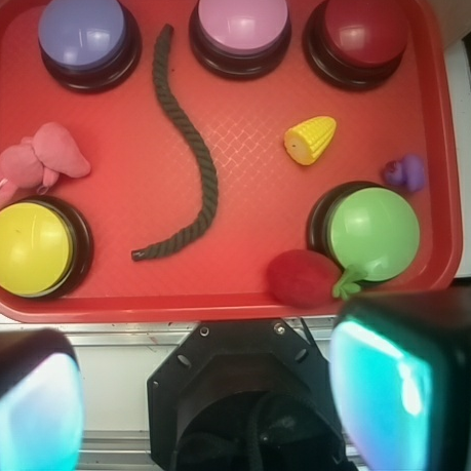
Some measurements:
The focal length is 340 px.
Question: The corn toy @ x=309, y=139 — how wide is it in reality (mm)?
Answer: 28

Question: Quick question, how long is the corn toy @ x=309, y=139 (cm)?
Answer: 4.4

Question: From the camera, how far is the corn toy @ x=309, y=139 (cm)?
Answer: 25.4

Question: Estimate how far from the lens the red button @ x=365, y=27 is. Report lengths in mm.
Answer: 253

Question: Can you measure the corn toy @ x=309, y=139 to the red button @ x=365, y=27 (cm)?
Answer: 10.2

